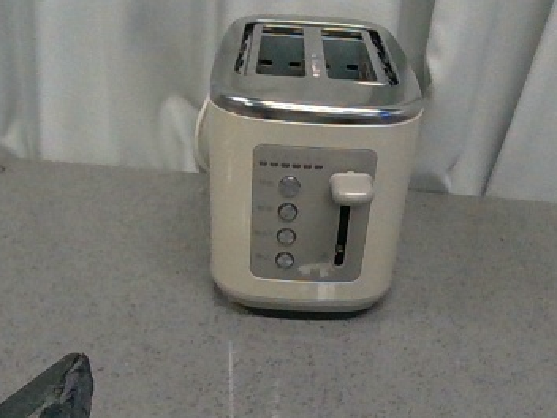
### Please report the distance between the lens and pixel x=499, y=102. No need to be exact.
Estimated at 67 centimetres.

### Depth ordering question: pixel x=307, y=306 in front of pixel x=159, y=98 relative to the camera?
yep

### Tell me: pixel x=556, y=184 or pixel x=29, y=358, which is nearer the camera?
I'd say pixel x=29, y=358.

